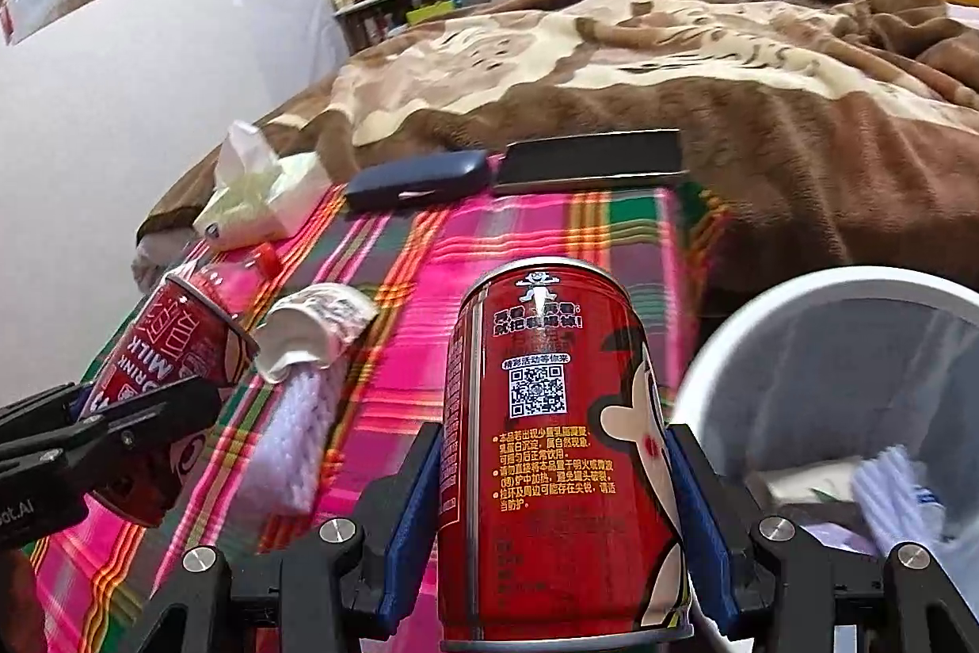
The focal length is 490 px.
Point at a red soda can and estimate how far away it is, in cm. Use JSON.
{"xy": [559, 521], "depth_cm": 8.1}
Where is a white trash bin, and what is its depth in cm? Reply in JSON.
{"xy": [854, 360], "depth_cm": 26.0}
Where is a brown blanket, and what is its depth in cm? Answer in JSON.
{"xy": [849, 124], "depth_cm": 49.4}
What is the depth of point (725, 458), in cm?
26.5
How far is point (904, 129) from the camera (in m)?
0.473
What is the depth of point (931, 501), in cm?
22.1
